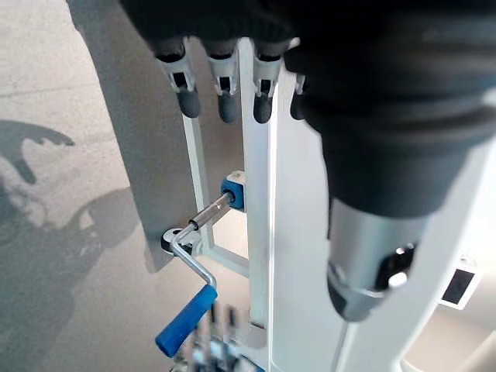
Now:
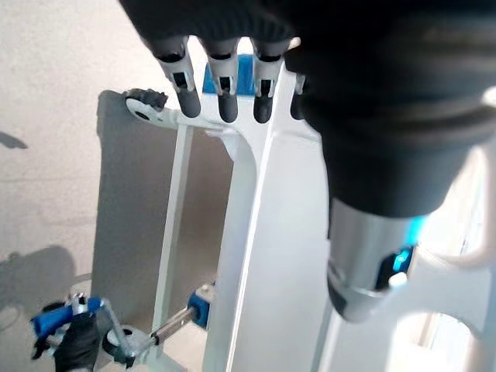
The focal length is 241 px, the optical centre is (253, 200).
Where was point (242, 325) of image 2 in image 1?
[279, 191]
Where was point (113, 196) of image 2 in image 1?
[118, 102]
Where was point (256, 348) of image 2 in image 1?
[297, 211]
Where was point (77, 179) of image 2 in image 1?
[72, 85]
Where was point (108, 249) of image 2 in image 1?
[135, 161]
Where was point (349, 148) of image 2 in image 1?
on the gripper
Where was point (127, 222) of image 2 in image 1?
[144, 131]
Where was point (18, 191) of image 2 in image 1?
[18, 107]
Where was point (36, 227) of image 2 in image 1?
[53, 145]
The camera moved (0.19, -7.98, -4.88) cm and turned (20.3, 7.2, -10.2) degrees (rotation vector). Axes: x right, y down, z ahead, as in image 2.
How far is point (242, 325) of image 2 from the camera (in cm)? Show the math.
Match in image 1: (279, 191)
Lens distortion: small
Without the rotation = (279, 191) rotated by (-20.3, -7.2, 10.2) degrees = (242, 281)
Disparity in y = 281 - 325 = -44 px
Pixels from centre = 281 - 200 = 81 px
Depth = (focal length * move down - pixels from centre * move ahead) / disparity = (241 * (-7.98) - 81 * (-4.88)) / (-44) = (-1923.18 - (-395.28)) / (-44) = -1527.9 / (-44) = 34.7 cm
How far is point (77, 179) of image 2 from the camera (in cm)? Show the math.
Match in image 1: (72, 85)
Lens distortion: small
Without the rotation = (72, 85) rotated by (-20.3, -7.2, 10.2) degrees = (63, 141)
Disparity in y = 141 - 179 = -38 px
Pixels from centre = 141 - 200 = -59 px
Depth = (focal length * move down - pixels from centre * move ahead) / disparity = (241 * (-7.98) - (-59) * (-4.88)) / (-38) = (-1923.18 - 287.92) / (-38) = -2211.1 / (-38) = 58.2 cm
